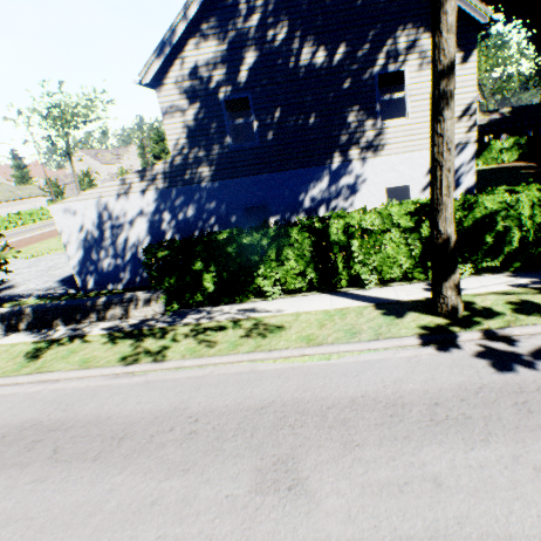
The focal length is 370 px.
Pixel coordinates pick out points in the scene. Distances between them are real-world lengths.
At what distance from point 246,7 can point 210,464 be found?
12.5 m

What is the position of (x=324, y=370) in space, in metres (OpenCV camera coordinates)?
(1.08, 1.97, 7.17)

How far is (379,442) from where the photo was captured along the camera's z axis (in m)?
5.13

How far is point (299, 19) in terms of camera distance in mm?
11699

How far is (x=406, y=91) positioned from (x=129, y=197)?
1017 centimetres

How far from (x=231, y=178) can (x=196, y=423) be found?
9142mm

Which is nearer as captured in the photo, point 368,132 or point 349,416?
point 349,416

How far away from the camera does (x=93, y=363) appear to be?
9.10 m

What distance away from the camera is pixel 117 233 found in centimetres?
1470

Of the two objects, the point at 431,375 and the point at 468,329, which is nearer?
the point at 431,375

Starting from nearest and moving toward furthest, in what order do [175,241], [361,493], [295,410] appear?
[361,493] < [295,410] < [175,241]

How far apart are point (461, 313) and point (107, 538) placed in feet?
24.8

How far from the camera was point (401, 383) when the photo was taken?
632cm

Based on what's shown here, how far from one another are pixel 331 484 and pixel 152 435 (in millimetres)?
3197

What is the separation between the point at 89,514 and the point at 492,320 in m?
7.83

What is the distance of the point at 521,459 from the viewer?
14.3 feet

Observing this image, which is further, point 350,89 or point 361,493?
point 350,89

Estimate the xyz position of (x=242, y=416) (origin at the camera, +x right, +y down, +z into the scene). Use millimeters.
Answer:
(-447, 2482, 6310)

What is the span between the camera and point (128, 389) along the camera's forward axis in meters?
7.90

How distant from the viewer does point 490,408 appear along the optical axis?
5.32 meters

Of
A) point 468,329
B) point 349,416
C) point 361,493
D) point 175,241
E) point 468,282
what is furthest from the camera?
point 175,241

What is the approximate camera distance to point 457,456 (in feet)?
15.2

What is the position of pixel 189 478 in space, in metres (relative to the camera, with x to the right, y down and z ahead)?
(-1.12, 2.91, 5.23)
